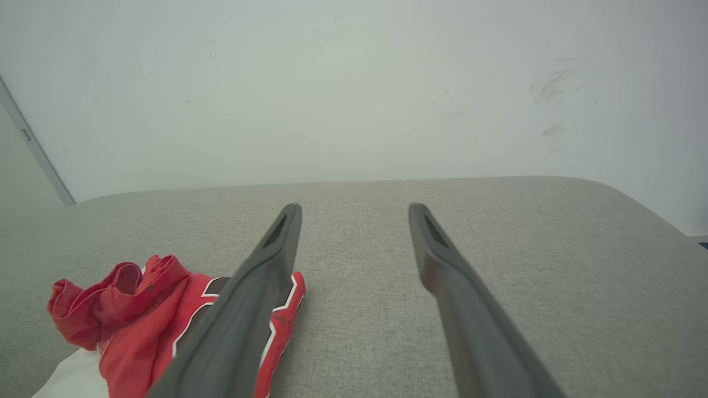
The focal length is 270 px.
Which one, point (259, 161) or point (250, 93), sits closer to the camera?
point (250, 93)

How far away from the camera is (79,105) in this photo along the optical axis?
2.454 feet

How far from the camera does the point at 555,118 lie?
57.1 centimetres

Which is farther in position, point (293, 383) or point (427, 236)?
point (293, 383)

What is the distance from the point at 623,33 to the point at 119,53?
3.690 ft

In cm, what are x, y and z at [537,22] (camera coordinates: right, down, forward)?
(35.8, -33.4, 50.1)

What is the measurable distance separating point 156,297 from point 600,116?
32.04 inches

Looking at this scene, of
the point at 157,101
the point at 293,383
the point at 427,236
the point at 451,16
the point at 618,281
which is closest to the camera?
the point at 427,236

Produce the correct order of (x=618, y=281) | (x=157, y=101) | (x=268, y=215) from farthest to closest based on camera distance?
(x=157, y=101) → (x=268, y=215) → (x=618, y=281)

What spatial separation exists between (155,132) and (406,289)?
82.1 cm

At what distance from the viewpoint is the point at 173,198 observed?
1.739ft

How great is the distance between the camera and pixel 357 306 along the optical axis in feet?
0.797

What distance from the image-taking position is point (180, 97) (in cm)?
68.4

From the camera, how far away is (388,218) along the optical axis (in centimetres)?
36.2

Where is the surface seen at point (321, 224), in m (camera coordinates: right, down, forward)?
(-0.042, 0.038, 0.366)

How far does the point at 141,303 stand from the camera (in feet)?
0.725

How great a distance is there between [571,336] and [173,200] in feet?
2.009

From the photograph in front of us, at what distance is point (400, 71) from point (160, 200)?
560 mm

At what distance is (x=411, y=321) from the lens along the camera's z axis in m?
0.225

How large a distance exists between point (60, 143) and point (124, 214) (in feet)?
2.182

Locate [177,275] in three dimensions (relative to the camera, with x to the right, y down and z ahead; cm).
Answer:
(-15.8, 7.2, 24.1)

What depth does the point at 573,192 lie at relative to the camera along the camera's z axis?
1.285 feet

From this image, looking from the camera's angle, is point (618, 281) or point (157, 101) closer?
point (618, 281)
